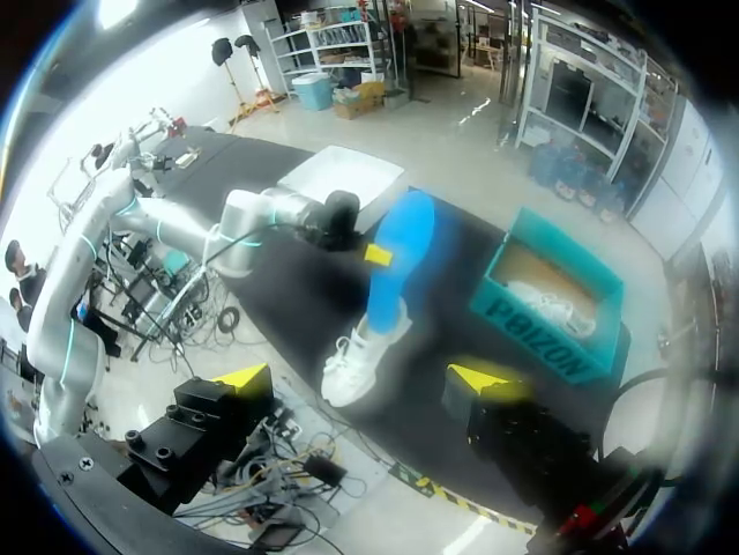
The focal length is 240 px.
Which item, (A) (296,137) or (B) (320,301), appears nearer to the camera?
(B) (320,301)

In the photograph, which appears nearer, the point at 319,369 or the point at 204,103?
the point at 319,369

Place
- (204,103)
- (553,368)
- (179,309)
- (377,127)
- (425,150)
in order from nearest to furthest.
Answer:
(553,368), (179,309), (425,150), (377,127), (204,103)

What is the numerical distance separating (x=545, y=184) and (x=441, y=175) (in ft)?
3.58

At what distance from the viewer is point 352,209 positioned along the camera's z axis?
17.11 inches

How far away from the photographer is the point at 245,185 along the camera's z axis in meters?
1.03

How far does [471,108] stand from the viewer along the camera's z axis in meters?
2.68

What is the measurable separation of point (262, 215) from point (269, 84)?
523.6 centimetres

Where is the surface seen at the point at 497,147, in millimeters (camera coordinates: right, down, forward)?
(1517, -1489, 2130)

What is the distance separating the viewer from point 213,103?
2.91 meters

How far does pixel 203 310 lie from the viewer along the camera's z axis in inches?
64.37

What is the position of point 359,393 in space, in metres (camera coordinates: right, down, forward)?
(-0.005, 0.252, 0.504)

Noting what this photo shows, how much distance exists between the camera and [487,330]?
1.814 feet

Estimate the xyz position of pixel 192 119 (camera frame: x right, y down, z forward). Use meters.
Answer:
(-2.997, -2.839, 2.811)

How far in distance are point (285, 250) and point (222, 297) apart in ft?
4.06

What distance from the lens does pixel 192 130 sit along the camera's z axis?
7.010ft

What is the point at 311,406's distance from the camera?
3.689 ft

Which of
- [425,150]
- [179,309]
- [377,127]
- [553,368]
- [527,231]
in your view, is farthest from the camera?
[377,127]

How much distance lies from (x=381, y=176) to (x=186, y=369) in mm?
1853

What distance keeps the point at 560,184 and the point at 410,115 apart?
208.9cm

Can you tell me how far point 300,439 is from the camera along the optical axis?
39.95 inches

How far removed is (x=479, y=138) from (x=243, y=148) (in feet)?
8.15

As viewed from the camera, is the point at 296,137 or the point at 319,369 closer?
the point at 319,369
